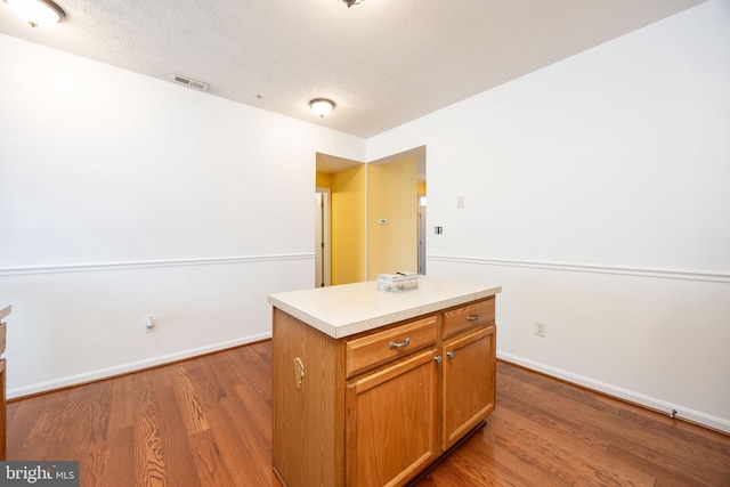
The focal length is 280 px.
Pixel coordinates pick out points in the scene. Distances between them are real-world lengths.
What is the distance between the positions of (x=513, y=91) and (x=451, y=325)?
2.43 metres

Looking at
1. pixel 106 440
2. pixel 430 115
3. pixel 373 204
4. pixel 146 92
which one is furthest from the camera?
pixel 373 204

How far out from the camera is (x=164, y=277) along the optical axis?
269cm

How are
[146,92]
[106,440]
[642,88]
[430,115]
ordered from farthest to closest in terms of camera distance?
[430,115] > [146,92] > [642,88] > [106,440]

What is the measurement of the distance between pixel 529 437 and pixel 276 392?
4.90ft

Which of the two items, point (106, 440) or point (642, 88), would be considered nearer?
point (106, 440)

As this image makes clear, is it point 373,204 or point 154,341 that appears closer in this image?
point 154,341

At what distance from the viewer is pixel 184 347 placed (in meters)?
2.78

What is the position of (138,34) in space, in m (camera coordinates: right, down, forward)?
(-1.65, -1.52, 2.06)

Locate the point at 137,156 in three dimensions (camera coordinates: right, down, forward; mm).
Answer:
(-2038, -776, 2539)

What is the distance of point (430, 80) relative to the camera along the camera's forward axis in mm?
2703

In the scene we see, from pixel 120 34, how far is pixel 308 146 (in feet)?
6.42

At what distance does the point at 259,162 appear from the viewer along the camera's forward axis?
3.26 m

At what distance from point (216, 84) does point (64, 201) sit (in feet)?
5.29

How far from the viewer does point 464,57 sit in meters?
2.35

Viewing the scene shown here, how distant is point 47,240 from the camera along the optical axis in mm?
2205

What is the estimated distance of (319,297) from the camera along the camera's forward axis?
142 centimetres

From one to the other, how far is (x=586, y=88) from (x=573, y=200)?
0.88m

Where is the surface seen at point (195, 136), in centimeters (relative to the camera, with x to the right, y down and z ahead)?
(-169, -107, 283)

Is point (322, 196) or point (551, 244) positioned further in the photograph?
point (322, 196)

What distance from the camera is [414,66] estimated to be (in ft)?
8.15

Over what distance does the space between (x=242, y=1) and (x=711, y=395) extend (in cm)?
384

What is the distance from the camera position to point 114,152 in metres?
2.45
